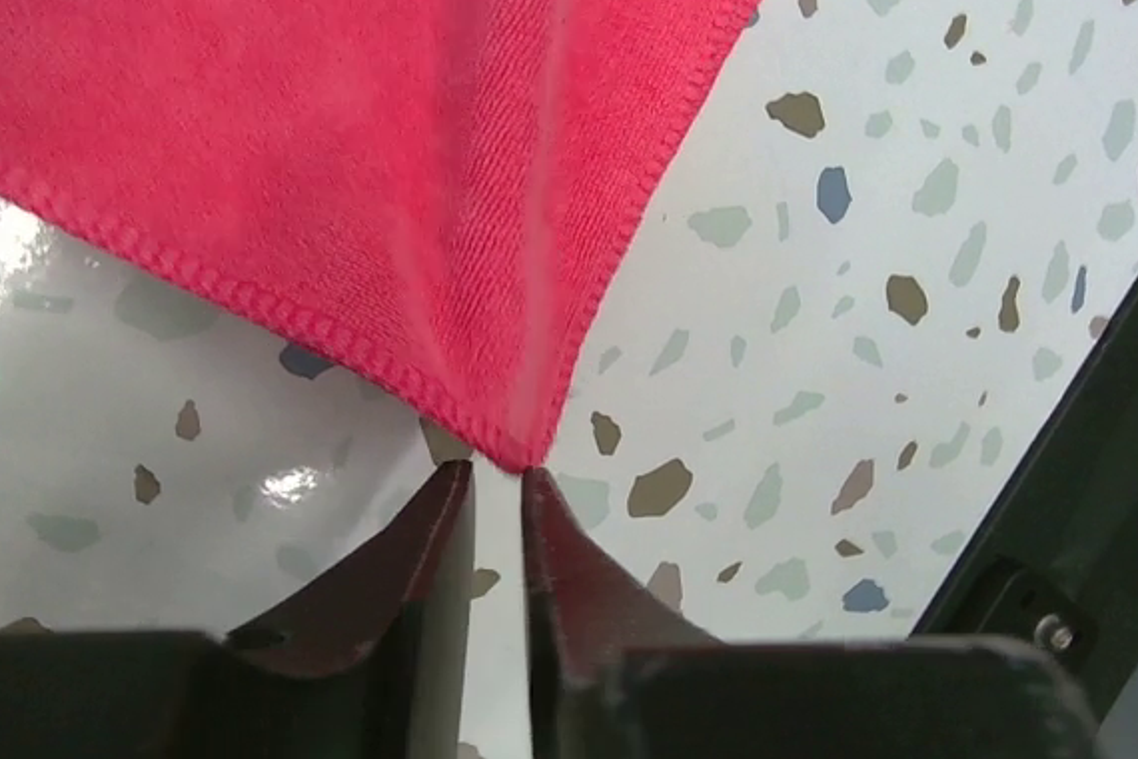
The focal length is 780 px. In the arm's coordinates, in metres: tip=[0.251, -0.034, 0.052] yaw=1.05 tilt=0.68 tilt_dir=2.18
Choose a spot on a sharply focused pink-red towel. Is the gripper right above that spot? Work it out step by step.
Sharply focused pink-red towel: at (372, 104)
Where the gripper would land: (470, 449)
Gap right in the image ~ -0.016 m
Gap up in the image ~ 0.070 m
Image right, in the arm's axes = (cos(yaw), sin(yaw)) = (cos(1.05), sin(1.05)) = (0.498, 0.867)
Image up, in the arm's axes = (-sin(yaw), cos(yaw)) = (-0.867, 0.498)
Move = gap right * image right + gap up * image up = -0.016 * (0.498, 0.867) + 0.070 * (-0.867, 0.498) = (-0.069, 0.021) m
Goal = tip + move = (0.251, -0.034) + (-0.069, 0.021) = (0.182, -0.013) m
Length of the move = sqrt((-0.069)**2 + 0.021**2) = 0.072 m
Lined up (within 0.02 m)? 0.072 >= 0.02, so no
